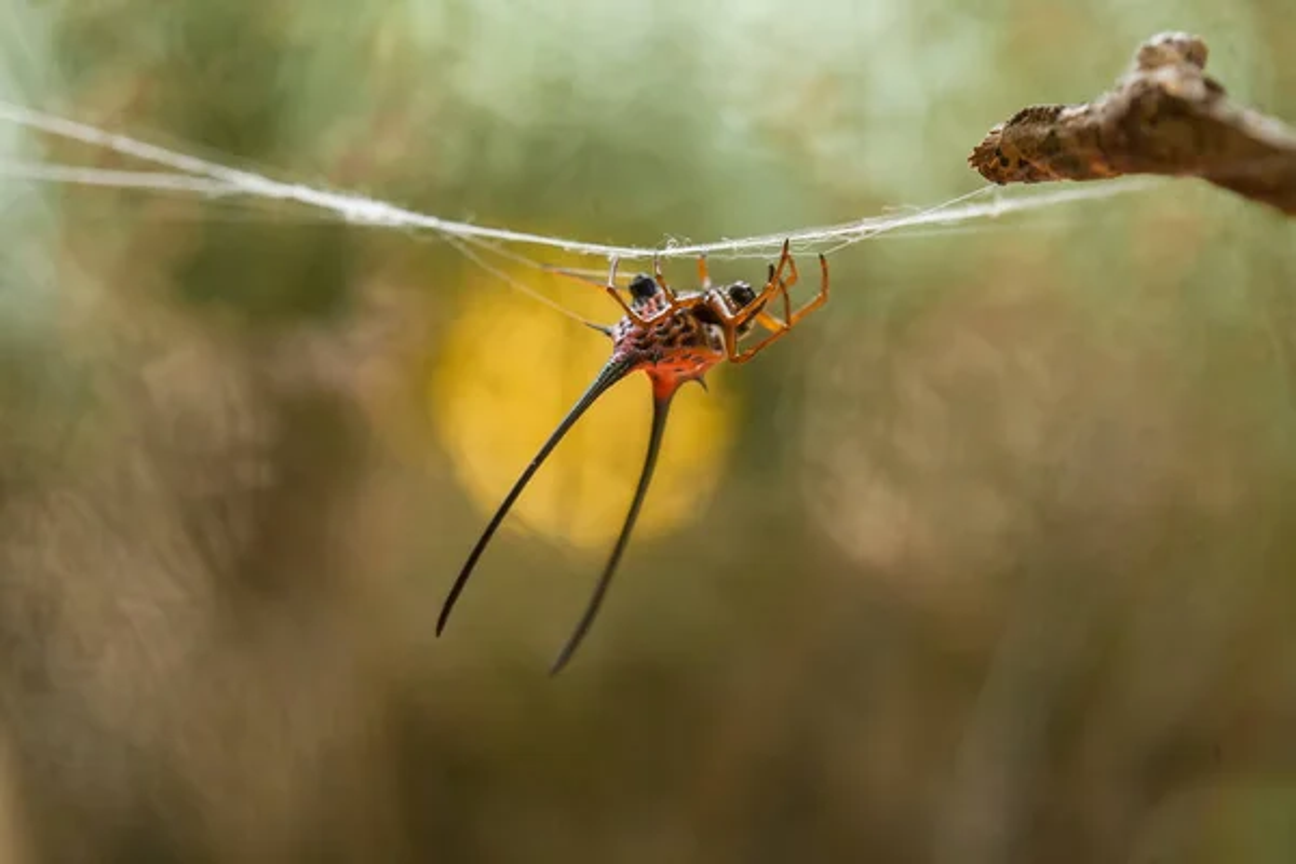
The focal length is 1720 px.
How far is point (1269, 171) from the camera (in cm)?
7.4
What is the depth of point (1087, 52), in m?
0.153
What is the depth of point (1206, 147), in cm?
7.6
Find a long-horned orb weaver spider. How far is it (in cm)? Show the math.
Position in the image: (666, 363)
Edge pixels: (437, 631), (783, 247)
Apparent size = √((783 − 437)² + (631 − 247)²) = 517 px
True size ≈ 3.1 cm
Distance from the camera = focal length × true size ÷ apparent size = 1720 × 3.1 ÷ 517 = 10.3 cm
